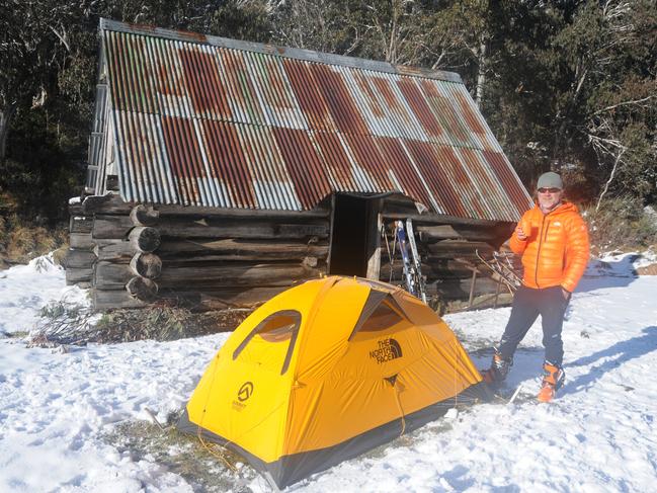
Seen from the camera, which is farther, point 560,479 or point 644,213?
point 644,213

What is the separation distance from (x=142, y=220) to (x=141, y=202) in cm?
29

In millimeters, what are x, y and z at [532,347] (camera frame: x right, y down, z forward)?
(2971, 1471, 7949)

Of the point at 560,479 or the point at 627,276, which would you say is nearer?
the point at 560,479

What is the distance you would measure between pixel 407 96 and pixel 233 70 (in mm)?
3724

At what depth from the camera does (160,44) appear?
391 inches

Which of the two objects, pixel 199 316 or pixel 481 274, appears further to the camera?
pixel 481 274

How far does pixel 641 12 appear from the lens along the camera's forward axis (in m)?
20.5

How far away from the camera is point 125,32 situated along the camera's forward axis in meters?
9.70

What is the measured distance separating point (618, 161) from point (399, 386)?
19636 millimetres

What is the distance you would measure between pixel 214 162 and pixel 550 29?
1665cm

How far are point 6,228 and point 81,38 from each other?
20.7ft

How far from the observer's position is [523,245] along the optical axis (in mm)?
5789

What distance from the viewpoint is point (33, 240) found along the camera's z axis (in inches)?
645

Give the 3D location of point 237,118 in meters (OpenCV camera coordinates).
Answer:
(-1.56, -2.18, 9.35)

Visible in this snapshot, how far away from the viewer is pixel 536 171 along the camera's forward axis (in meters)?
22.6

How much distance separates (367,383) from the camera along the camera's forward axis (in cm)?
482

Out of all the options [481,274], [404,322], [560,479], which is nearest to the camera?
[560,479]

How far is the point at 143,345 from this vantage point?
24.7 feet

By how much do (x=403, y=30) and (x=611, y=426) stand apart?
17904 millimetres

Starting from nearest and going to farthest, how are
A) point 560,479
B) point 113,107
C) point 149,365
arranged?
point 560,479, point 149,365, point 113,107

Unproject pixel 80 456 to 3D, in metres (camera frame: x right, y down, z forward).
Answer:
(-2.01, 1.70, 4.43)

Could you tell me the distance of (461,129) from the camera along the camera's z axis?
37.7 feet
